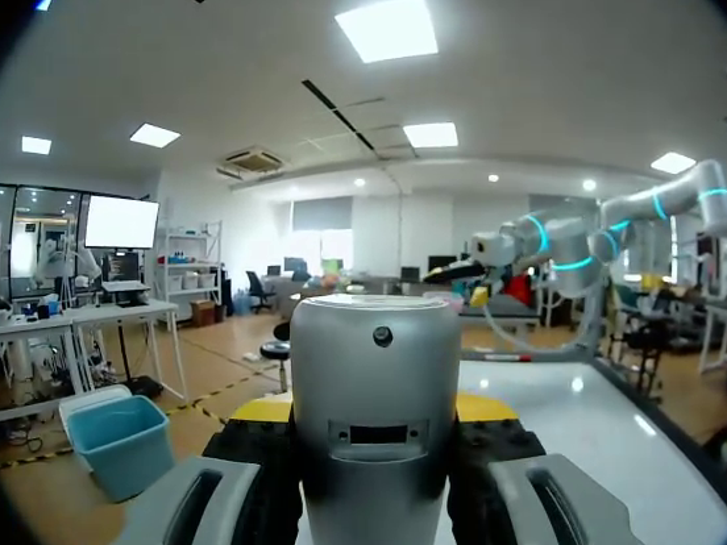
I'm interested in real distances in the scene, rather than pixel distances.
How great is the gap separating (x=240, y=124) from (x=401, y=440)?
11.396 ft

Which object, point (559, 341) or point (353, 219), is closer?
point (559, 341)

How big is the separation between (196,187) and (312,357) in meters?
5.331

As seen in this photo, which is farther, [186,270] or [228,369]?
[186,270]

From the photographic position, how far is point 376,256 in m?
5.082

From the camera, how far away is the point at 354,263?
205.01 inches

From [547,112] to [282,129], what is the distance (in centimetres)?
299.2

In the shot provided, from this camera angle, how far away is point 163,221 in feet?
12.130

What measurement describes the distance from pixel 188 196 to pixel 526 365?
5.171 metres

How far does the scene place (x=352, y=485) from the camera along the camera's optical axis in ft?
0.213

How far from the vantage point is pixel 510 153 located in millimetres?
3304

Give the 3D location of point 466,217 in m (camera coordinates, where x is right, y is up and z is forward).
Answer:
(1.801, 0.965, 4.593)

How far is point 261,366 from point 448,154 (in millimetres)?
3644

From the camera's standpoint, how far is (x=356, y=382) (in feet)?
0.226

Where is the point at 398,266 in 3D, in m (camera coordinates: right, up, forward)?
(0.620, 0.105, 4.946)

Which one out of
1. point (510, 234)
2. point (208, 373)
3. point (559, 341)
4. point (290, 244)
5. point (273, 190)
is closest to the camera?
point (510, 234)

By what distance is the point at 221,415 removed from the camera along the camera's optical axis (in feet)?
5.061

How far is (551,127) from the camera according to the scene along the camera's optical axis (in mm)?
2332

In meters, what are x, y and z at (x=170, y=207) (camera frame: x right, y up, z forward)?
(-3.258, 1.095, 3.789)

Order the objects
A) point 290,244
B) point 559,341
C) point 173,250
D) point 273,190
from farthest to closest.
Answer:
1. point 290,244
2. point 273,190
3. point 173,250
4. point 559,341

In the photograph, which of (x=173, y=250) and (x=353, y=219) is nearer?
(x=173, y=250)

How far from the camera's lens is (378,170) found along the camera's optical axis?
13.792 feet

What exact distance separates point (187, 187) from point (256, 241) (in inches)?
73.64
